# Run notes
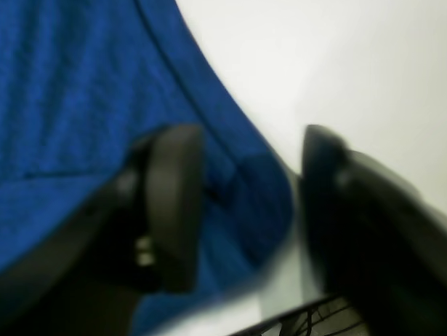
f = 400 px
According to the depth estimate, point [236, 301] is 15.8 cm from the camera.
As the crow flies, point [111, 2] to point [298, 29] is 8.6 cm.
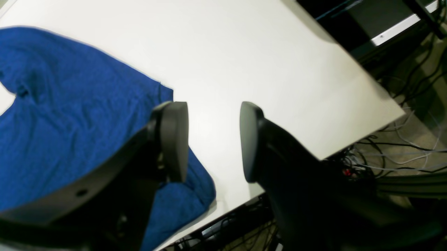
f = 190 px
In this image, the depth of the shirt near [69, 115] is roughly 29.7 cm.
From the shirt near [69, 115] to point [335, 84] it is 37.8 cm.
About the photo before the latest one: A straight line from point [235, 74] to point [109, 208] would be 8.8 cm long.
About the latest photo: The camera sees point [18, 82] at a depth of 34.1 cm.
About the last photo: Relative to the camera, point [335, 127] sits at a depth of 20.8 cm.
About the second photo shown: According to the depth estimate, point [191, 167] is 23.8 cm from the camera.
